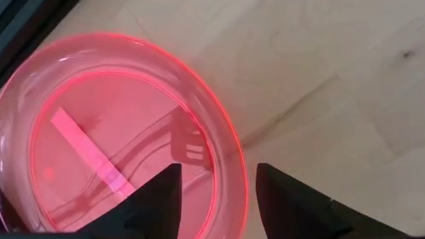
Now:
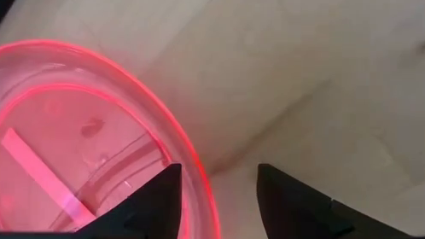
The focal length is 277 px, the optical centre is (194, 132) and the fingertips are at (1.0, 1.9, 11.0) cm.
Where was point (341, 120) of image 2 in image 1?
[344, 108]
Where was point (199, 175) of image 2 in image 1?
[234, 147]
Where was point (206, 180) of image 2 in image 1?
[240, 150]
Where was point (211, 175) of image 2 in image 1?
[240, 148]
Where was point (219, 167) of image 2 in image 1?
[248, 143]
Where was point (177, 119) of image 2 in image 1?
[216, 101]
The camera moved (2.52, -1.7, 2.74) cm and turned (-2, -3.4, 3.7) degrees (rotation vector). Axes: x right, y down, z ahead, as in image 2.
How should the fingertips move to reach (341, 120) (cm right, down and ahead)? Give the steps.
Same point in image 1: (344, 108)
Lens distortion: small
With the camera's turn undone = (344, 108) rotated by (2, 3.4, -3.7) degrees = (364, 87)
Disparity in y = 87 - 120 = -33 px
Pixels from centre = 87 - 132 = -45 px
Depth = (focal length · move down - pixels from centre · move ahead) / disparity = (277 · (-1.7) - (-45) · 2.74) / (-33) = (-470.9 - (-123.3)) / (-33) = -347.6 / (-33) = 10.5 cm
Right of the camera = (x - centre x) · depth / focal length = (341 - 194) · 10.5 / 277 = 5.6 cm
Down from the camera = (y - centre y) · depth / focal length = (120 - 132) · 10.5 / 277 = -0.5 cm
From the fingertips = (right, down, depth) - fingertips = (5.6, -0.5, 10.5) - (1.0, 1.9, 11.0) = (4.6, -2.4, -0.5) cm
If I closed now, would that point be between the fingertips? no
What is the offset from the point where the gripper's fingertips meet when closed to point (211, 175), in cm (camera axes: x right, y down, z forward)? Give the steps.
Same point in image 1: (240, 148)
Lens distortion: small
With the camera's turn undone = (240, 148) rotated by (2, 3.4, -3.7) degrees = (258, 135)
Disparity in x = 258 - 211 = 47 px
Pixels from centre = 258 - 194 = 64 px
Depth = (focal length · move right - pixels from centre · move ahead) / disparity = (277 · 2.52 - 64 · 2.74) / 47 = (698.04 - 175.36) / 47 = 522.68 / 47 = 11.1 cm
Right of the camera = (x - centre x) · depth / focal length = (211 - 194) · 11.1 / 277 = 0.7 cm
Down from the camera = (y - centre y) · depth / focal length = (175 - 132) · 11.1 / 277 = 1.7 cm
From the fingertips = (right, down, depth) - fingertips = (0.7, 1.7, 11.1) - (1.0, 1.9, 11.0) = (-0.3, -0.2, 0.1) cm
If I closed now, would that point be between the fingertips? yes
